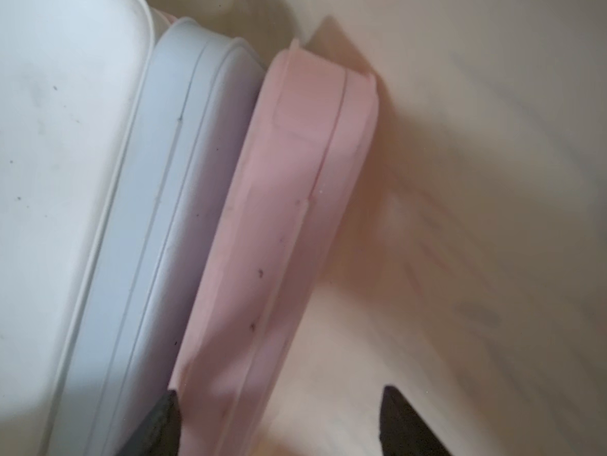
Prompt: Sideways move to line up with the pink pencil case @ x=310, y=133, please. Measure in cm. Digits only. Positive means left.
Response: -1.0

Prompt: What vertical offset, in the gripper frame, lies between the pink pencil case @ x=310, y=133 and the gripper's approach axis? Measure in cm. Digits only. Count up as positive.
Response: 6.1

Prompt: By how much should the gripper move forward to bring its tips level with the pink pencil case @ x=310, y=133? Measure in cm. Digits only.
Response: 3.0

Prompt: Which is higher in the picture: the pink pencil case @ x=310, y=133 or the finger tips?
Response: the pink pencil case @ x=310, y=133

